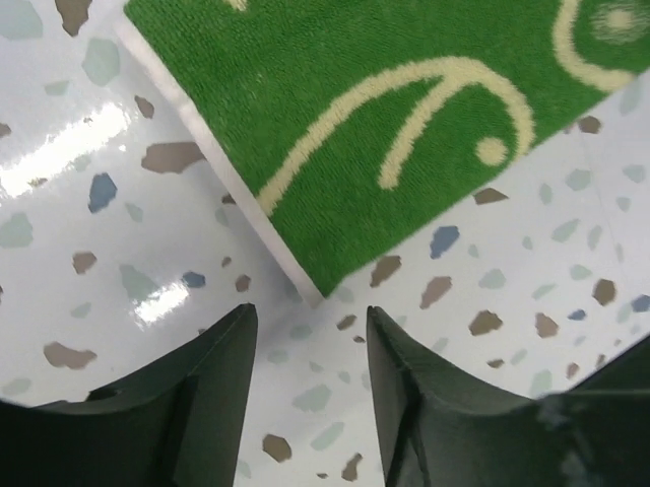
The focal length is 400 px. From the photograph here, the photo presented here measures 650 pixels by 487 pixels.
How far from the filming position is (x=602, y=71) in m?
0.159

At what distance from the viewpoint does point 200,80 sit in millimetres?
127

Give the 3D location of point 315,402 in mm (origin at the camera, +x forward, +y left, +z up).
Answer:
(202, 8, -80)

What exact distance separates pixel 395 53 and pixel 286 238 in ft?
0.264

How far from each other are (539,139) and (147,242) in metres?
0.169

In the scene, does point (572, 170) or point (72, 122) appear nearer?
point (72, 122)

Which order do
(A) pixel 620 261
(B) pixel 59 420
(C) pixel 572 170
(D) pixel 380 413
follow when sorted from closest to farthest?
1. (B) pixel 59 420
2. (D) pixel 380 413
3. (C) pixel 572 170
4. (A) pixel 620 261

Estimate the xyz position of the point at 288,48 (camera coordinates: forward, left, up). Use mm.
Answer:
(135, 15, 68)

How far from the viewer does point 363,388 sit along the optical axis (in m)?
0.206

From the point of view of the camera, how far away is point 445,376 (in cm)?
8.1

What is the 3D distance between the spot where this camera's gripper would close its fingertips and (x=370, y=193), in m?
0.052

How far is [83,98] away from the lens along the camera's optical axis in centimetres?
14.1

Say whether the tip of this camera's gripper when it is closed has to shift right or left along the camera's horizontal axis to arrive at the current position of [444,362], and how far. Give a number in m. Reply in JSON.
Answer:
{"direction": "right", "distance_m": 0.034}

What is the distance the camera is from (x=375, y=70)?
0.146 m

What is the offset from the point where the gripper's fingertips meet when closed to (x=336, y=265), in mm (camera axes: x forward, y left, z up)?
(15, -10, 17)

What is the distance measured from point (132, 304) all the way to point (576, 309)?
0.233 m

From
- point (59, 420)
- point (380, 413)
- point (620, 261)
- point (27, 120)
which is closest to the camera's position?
point (59, 420)

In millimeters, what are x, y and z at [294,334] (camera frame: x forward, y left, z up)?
(188, 18, -42)

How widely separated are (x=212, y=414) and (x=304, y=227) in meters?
0.081

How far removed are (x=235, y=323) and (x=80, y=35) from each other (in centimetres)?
11.3

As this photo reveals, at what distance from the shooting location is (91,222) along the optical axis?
0.503ft

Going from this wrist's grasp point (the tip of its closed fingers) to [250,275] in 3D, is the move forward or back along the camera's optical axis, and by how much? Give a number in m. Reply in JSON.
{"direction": "forward", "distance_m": 0.026}

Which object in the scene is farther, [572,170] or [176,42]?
[572,170]

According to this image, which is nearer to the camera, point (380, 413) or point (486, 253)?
point (380, 413)

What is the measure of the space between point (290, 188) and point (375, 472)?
175 millimetres

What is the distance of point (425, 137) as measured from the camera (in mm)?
157

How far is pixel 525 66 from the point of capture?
157 mm
